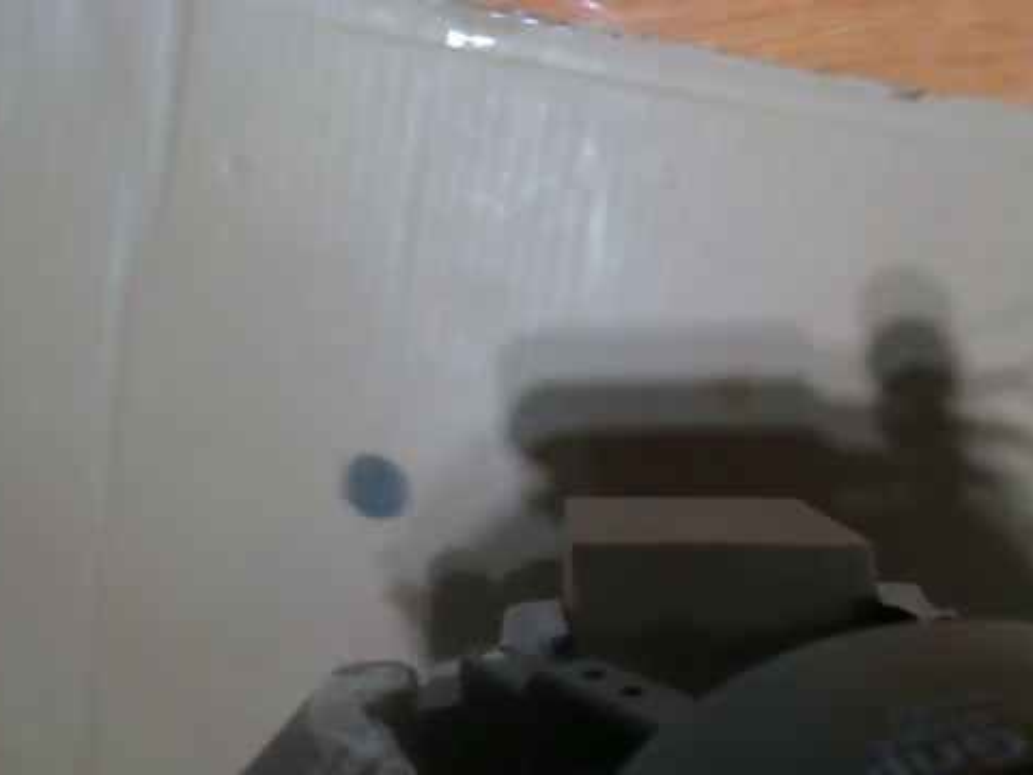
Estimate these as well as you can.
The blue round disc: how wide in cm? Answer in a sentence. My estimate is 2.0 cm.
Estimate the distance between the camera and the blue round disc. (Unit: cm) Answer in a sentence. I'd estimate 32.2 cm.
